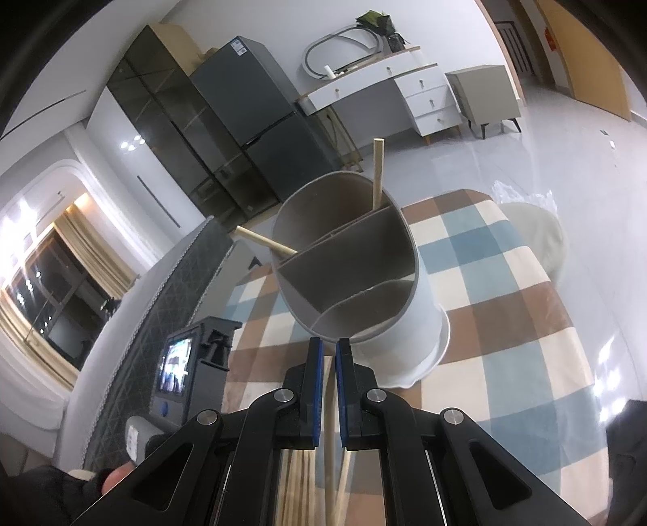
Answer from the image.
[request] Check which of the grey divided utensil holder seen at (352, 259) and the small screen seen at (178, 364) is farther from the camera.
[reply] The grey divided utensil holder is further away.
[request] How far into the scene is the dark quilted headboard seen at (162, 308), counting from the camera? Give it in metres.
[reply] Roughly 0.757 m from the viewpoint.
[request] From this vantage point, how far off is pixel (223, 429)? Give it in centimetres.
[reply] Around 6.4 cm.
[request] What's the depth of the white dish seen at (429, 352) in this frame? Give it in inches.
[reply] The white dish seen at (429, 352) sits about 7.9 in away.
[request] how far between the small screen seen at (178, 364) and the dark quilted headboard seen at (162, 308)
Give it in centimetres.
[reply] About 79.2 cm apart.
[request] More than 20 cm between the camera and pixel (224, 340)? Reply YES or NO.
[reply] NO.
